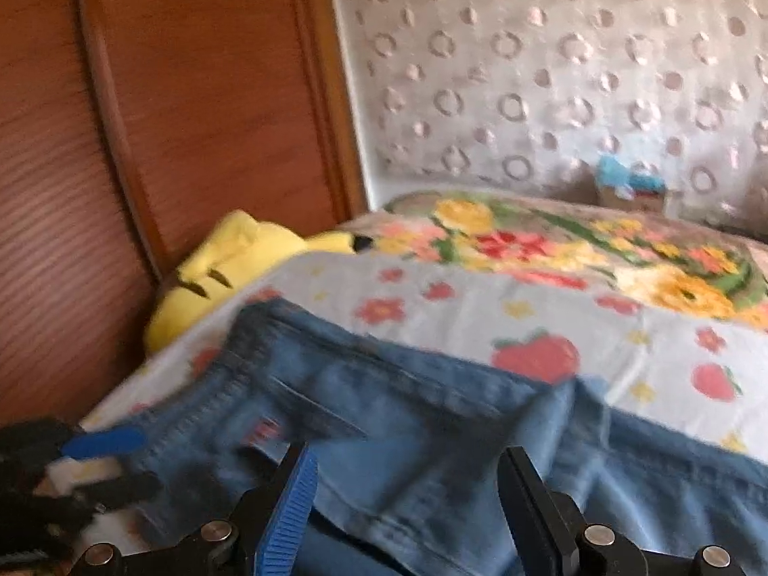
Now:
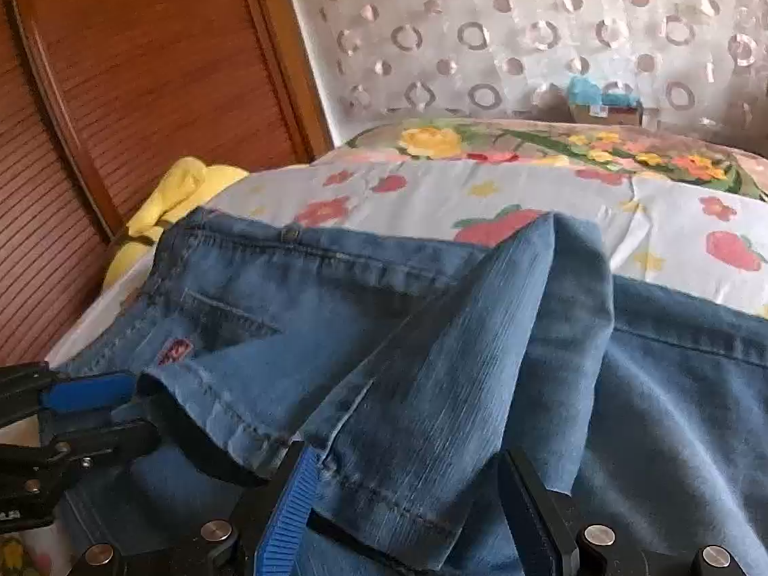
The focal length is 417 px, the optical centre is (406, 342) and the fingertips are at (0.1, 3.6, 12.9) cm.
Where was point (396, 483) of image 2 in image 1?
[459, 554]
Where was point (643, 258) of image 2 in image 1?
[638, 389]
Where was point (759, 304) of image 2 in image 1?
[725, 432]
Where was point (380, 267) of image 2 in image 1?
[439, 389]
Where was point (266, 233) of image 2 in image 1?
[344, 341]
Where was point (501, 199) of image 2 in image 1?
[531, 321]
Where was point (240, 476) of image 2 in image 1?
[340, 535]
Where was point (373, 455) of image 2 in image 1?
[441, 533]
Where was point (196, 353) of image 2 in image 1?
[286, 437]
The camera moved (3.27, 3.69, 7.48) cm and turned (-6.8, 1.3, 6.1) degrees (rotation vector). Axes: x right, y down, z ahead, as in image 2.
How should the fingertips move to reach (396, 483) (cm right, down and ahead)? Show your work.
Same point in image 1: (459, 554)
Lens distortion: too large to triangulate
Depth ≈ 11.3 cm
Right of the camera ≈ -0.3 cm
Down from the camera ≈ 4.0 cm
From the fingertips = (right, down, depth) - fingertips = (-0.3, 4.0, 11.3) - (0.1, 3.6, 12.9) = (-0.4, 0.4, -1.6) cm
Would the fingertips close on that exact spot? yes
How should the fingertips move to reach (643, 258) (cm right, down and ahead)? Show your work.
Same point in image 1: (638, 389)
Lens distortion: too large to triangulate
Depth ≈ 23.3 cm
Right of the camera ≈ 15.3 cm
Down from the camera ≈ -5.4 cm
From the fingertips = (right, down, depth) - fingertips = (15.3, -5.4, 23.3) - (0.1, 3.6, 12.9) = (15.2, -9.0, 10.4) cm
Would the fingertips close on that exact spot? no
